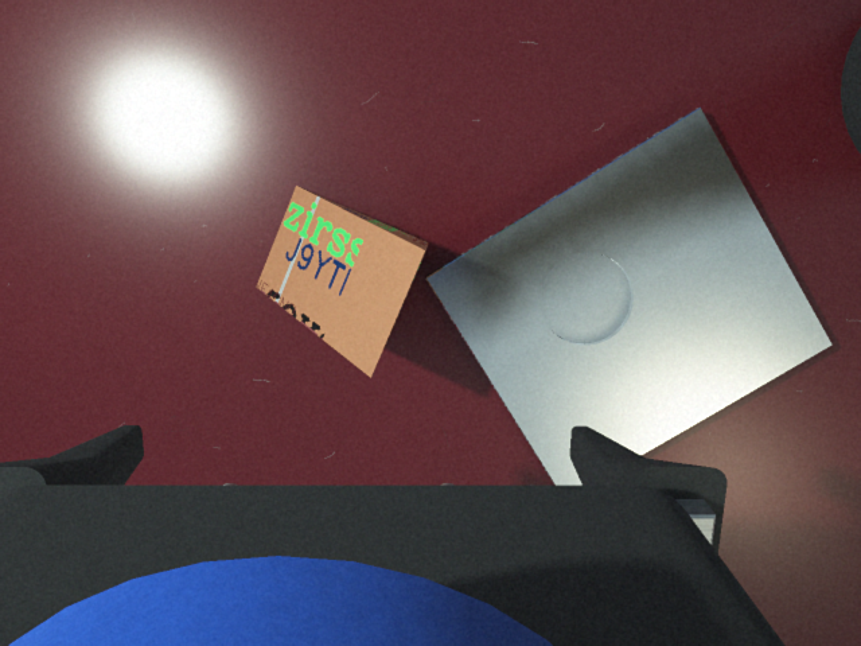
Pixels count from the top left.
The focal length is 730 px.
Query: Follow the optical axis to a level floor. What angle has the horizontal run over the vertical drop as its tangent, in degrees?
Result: 8
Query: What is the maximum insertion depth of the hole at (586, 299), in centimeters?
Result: 0.4
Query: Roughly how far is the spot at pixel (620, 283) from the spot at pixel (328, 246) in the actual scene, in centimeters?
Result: 12.3
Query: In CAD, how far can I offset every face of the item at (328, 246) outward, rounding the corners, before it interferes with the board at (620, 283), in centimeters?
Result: 0.4
